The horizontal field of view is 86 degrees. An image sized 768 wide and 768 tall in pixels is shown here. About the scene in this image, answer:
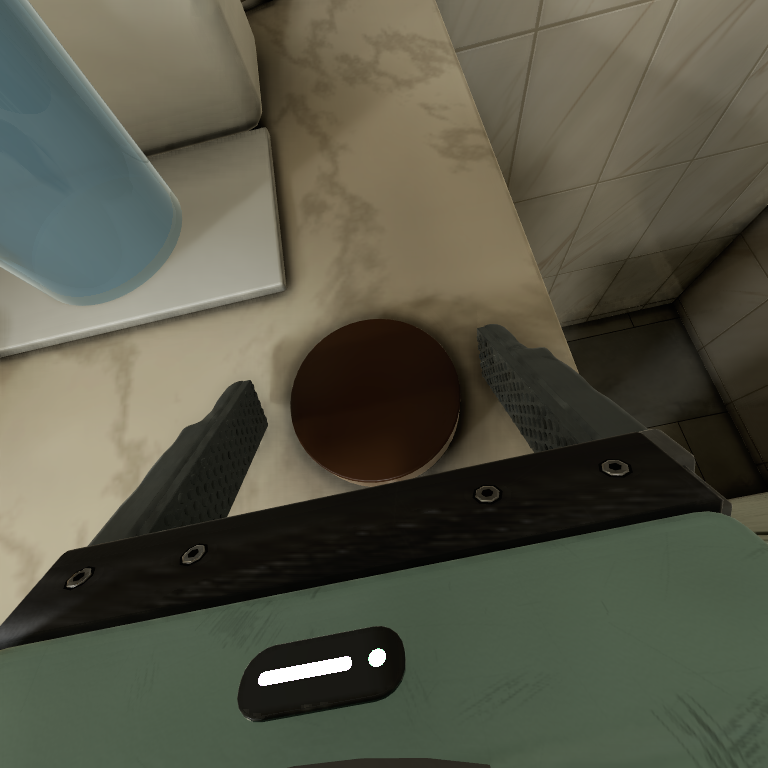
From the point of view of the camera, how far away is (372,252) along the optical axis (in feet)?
0.791

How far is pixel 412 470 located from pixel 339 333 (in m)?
0.076

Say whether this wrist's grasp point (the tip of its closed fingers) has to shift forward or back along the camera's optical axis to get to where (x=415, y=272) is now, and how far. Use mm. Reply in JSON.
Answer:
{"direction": "forward", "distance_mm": 47}

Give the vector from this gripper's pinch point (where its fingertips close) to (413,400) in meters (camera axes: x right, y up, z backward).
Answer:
(0.020, -0.010, -0.002)

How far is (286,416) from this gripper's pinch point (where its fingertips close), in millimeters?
54

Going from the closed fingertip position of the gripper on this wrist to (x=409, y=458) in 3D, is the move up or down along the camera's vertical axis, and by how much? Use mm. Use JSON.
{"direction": "down", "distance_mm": 35}

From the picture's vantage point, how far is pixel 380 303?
0.749 ft

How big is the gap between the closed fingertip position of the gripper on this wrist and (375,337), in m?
0.026

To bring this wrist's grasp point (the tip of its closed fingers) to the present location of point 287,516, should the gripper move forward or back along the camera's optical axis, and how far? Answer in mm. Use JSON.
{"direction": "back", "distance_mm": 112}

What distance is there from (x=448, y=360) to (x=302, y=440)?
7.7 centimetres

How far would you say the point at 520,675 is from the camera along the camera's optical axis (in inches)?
1.64

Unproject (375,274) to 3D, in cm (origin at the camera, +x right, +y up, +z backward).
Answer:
(-0.5, 6.2, -23.6)

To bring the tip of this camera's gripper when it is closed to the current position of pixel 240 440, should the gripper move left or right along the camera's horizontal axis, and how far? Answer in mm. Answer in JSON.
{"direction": "left", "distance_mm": 48}

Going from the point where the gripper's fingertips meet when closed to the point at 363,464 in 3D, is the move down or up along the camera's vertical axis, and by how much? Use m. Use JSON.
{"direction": "down", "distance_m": 0.038}

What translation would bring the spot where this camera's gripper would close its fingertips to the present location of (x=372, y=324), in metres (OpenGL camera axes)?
(0.001, 0.027, -0.018)

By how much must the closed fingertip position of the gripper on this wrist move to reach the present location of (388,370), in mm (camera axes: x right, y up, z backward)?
(9, 4, -9)

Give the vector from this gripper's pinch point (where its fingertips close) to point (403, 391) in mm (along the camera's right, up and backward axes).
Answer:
(16, -6, -4)

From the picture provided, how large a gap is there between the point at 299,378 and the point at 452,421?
75 mm

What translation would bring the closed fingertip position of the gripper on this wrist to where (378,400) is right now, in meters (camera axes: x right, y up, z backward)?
(0.005, -0.010, -0.004)

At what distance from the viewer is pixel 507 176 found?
1.982 feet
